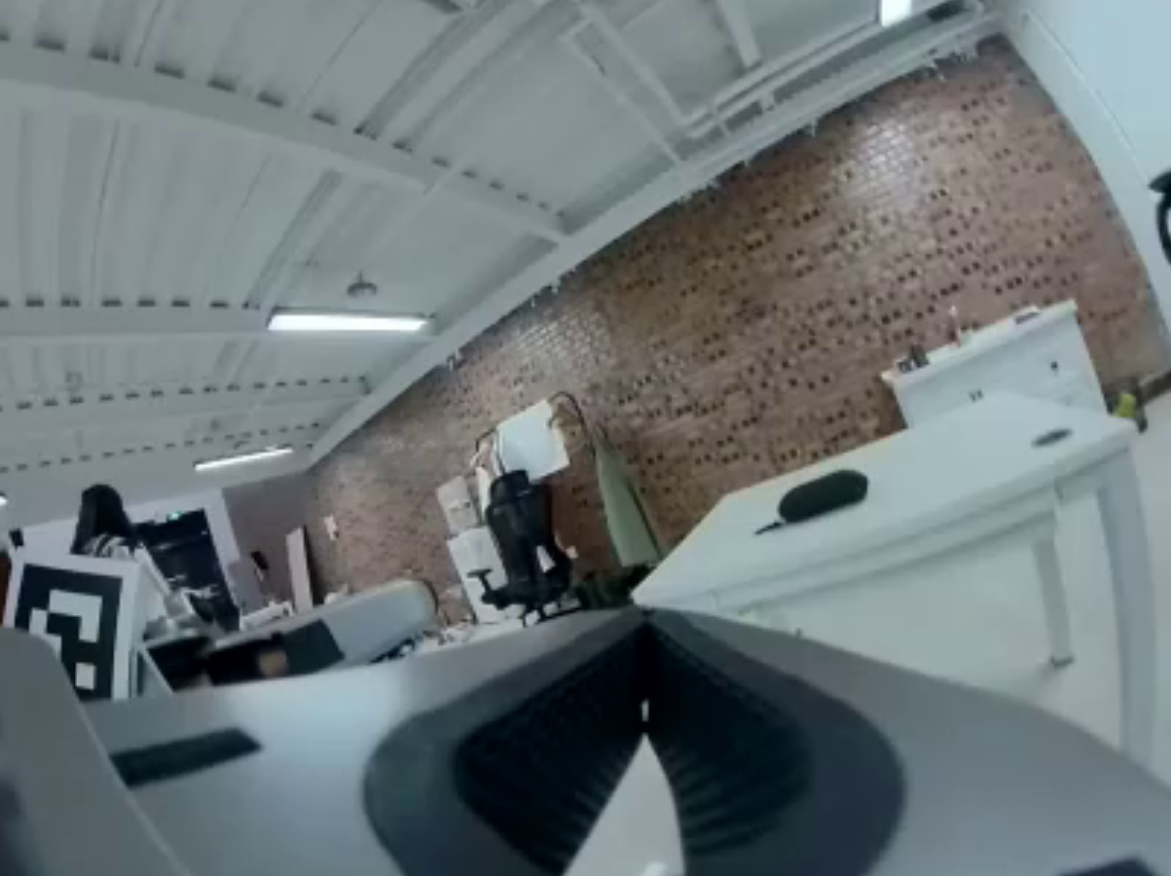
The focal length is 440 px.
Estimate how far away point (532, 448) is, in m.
2.990
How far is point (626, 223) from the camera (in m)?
2.992
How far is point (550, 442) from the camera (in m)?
2.946
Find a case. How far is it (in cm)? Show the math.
Position in the image: (816, 497)
Opposite edges: (776, 510), (865, 480)
Span in pixels = √((865 - 776)² + (510 - 480)²) = 94 px
Real span ≈ 16.2 cm
Depth = focal length × real span / span in pixels = 440 × 16.2 / 94 = 75.8 cm
